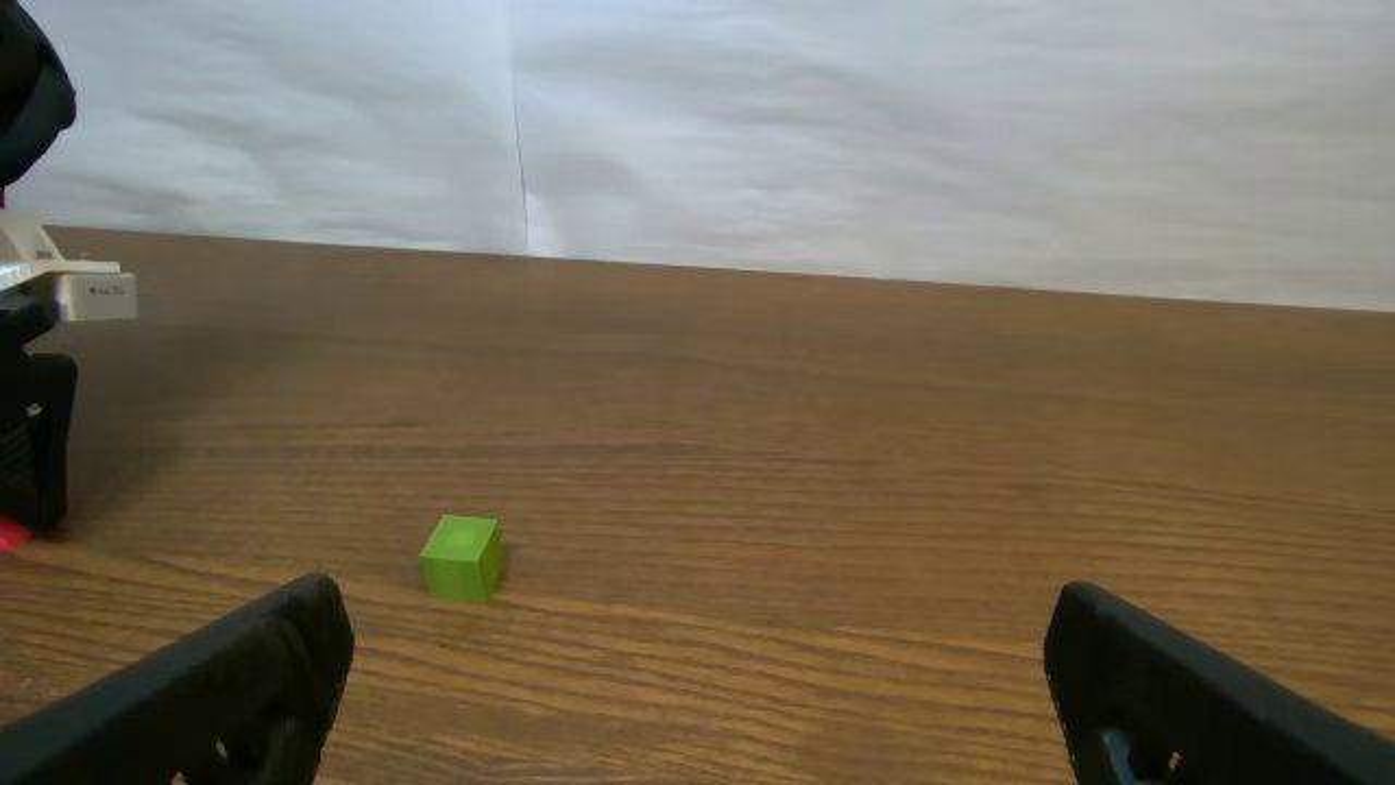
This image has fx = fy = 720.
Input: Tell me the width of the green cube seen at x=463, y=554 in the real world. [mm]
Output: 34 mm.
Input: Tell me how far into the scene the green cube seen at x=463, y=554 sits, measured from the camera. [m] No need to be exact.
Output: 0.31 m.
